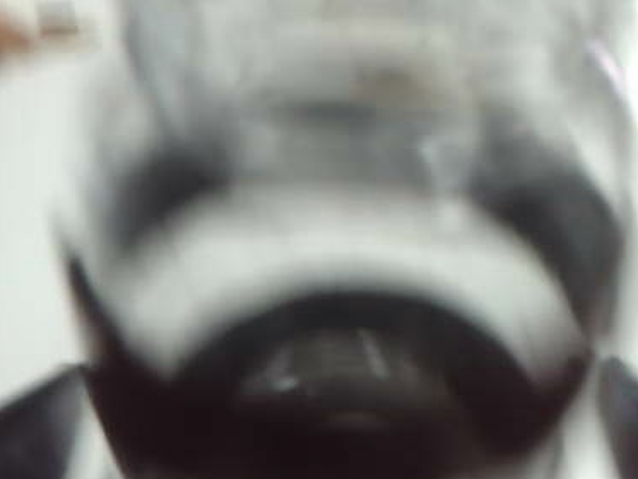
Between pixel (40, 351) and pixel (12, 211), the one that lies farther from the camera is pixel (12, 211).
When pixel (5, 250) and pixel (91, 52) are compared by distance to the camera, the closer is pixel (5, 250).
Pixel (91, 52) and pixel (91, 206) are 10.4 centimetres apart.
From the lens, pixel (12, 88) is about 31.0 centimetres away.
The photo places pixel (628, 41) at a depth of 34.6 centimetres.
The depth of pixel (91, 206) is 25.5 centimetres.
